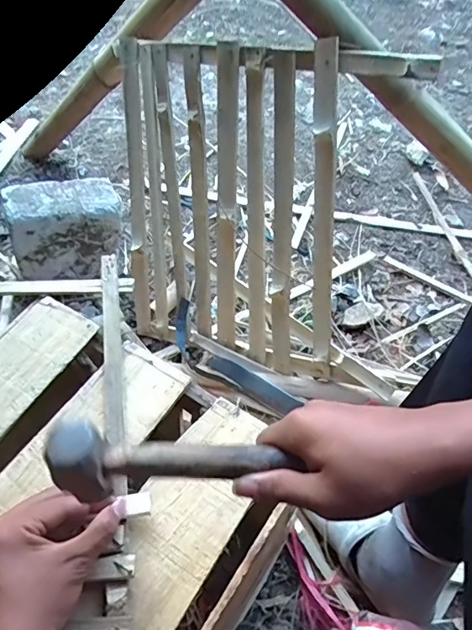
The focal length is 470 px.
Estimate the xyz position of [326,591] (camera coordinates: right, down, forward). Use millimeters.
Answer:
(129, 395, 668)

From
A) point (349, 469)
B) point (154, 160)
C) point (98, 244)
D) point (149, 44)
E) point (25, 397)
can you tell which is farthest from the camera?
point (98, 244)

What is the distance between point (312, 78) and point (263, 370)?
1.514 feet

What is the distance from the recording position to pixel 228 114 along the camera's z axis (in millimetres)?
679

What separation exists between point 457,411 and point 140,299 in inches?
27.06

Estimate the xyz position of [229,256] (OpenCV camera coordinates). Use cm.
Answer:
(-1.0, -9.6, 77.2)

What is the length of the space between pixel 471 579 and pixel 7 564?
0.40 meters

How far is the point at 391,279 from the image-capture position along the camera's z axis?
1.01 metres

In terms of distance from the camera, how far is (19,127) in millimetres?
1269

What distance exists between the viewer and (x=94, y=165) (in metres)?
1.17

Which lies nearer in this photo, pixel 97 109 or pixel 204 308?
pixel 204 308

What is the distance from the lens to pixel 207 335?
84.6 centimetres

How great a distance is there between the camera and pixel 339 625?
0.63 meters

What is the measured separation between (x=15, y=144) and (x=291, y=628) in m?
1.22

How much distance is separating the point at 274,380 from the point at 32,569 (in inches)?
20.64

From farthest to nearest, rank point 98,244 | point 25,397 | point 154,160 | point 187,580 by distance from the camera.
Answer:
point 98,244, point 154,160, point 25,397, point 187,580

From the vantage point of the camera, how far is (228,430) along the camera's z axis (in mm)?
463

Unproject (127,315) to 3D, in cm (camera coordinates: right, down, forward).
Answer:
(-22.0, 0.1, 94.5)

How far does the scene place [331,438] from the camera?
1.006ft

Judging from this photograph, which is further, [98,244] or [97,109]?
[97,109]

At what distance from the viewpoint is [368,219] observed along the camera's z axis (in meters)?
1.11

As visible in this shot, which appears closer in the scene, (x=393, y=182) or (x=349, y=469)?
(x=349, y=469)

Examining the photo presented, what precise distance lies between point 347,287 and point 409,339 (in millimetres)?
163
